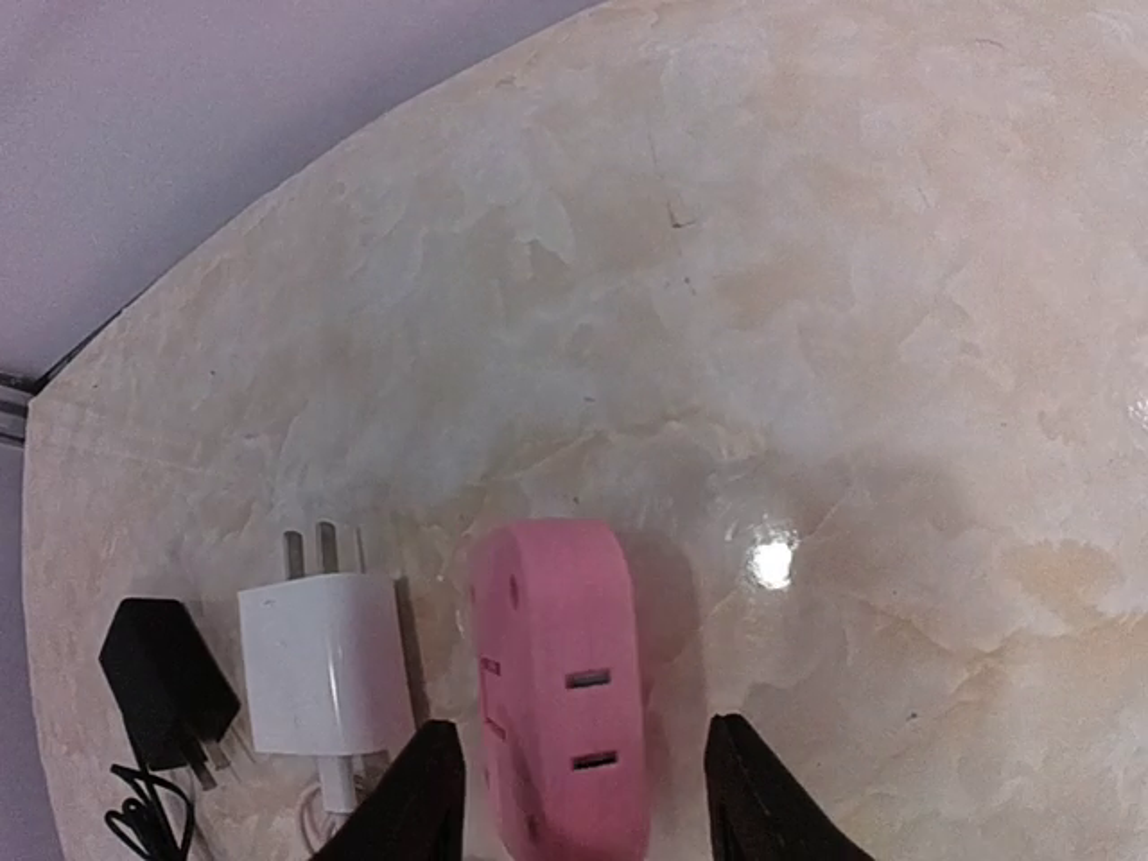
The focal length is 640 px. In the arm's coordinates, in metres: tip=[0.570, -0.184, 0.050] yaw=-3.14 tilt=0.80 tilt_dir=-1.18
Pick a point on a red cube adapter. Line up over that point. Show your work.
Red cube adapter: at (556, 637)
Going straight down, the gripper lands at: (583, 745)
Gap right in the picture ≈ -0.002 m
Gap up in the picture ≈ 0.018 m
Picture right, in the arm's axes = (cos(yaw), sin(yaw)) = (cos(-3.14), sin(-3.14)) = (-1.000, -0.002)
Picture up, in the arm's axes = (-sin(yaw), cos(yaw)) = (0.002, -1.000)
Move = gap right · picture right + gap up · picture up = -0.002 · (-1.000, -0.002) + 0.018 · (0.002, -1.000) = (0.002, -0.018) m
Goal = tip + move = (0.570, -0.184) + (0.002, -0.018) = (0.572, -0.202) m
Distance to move = √(0.002² + (-0.018)²) = 0.018 m
Lined up to begin with (within 0.02 m)? 0.018 < 0.02, so yes
